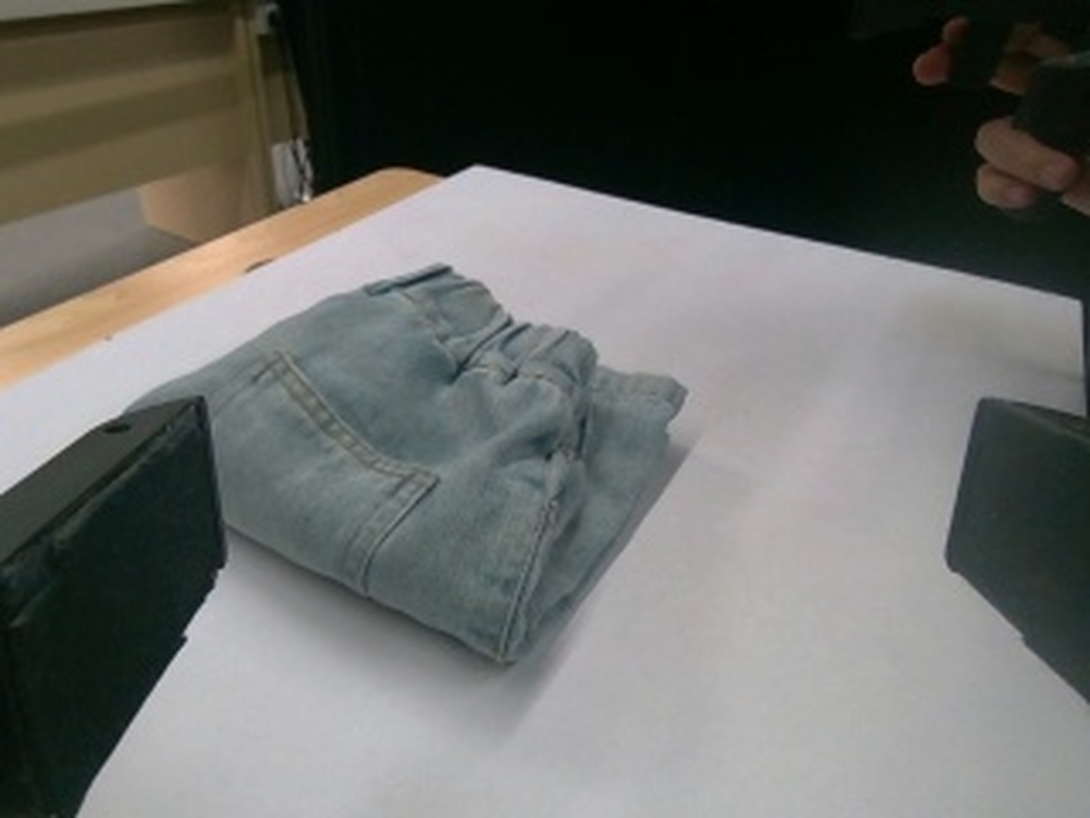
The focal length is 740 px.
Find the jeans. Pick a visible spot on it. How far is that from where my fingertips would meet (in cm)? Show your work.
Where the fingertips would meet: at (570, 422), depth ≈ 11.2 cm
Jeans: at (441, 451), depth ≈ 28.2 cm
Ahead = object depth - fingertip depth = 28.2 - 11.2 = 17.0 cm
Right of the fingertips ≈ -3.4 cm
Down from the fingertips ≈ 1.4 cm
Distance = √(ahead² + right² + down²) = √(17.0² + (-3.4)² + 1.4²) = 17.4 cm
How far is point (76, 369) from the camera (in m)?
0.405
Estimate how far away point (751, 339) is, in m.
0.453
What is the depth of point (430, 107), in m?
1.401
